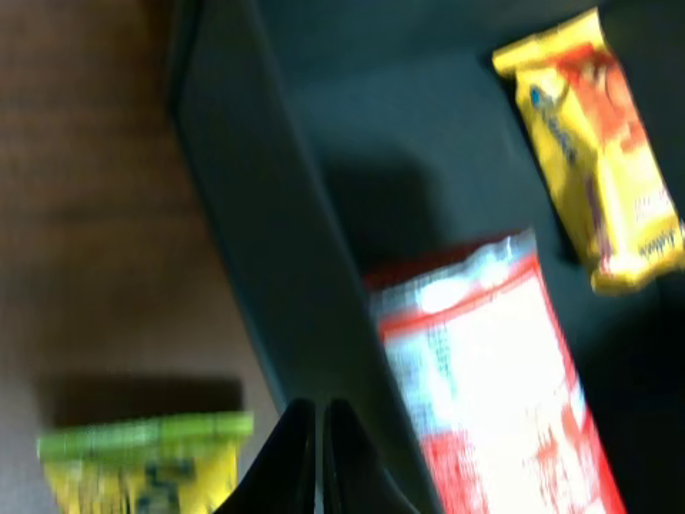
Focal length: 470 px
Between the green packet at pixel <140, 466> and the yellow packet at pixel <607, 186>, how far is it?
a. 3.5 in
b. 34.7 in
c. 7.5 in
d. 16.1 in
c.
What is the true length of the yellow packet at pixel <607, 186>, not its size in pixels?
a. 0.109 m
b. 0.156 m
a.
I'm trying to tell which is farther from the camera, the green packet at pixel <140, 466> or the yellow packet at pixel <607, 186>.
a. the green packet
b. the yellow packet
b.
